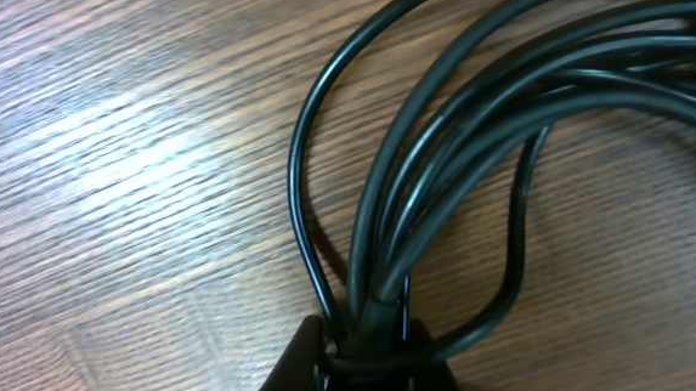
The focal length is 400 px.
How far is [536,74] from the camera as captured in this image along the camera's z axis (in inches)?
3.03

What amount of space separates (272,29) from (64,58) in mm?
47

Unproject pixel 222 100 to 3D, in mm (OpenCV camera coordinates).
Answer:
(-28, -22, 91)

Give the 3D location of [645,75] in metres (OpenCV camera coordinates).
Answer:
(0.061, -0.025, 0.078)

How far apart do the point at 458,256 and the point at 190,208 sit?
6.6 cm

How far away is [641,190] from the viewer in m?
0.091

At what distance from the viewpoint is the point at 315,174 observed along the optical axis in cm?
9.3

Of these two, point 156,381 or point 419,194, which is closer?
point 419,194

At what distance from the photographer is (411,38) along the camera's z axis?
0.086 m

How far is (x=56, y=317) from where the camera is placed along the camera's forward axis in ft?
0.341

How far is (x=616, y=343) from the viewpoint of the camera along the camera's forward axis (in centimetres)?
9.9

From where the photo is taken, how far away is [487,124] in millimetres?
80

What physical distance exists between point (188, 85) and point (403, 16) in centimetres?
5.0

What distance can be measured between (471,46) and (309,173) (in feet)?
0.147

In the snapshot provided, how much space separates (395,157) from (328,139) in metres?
0.018

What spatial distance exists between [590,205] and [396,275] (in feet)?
0.171

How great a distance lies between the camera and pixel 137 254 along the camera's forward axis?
99 millimetres

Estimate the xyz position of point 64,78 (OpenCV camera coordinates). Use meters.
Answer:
(-0.064, -0.027, 0.091)

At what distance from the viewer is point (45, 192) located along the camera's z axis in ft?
0.318
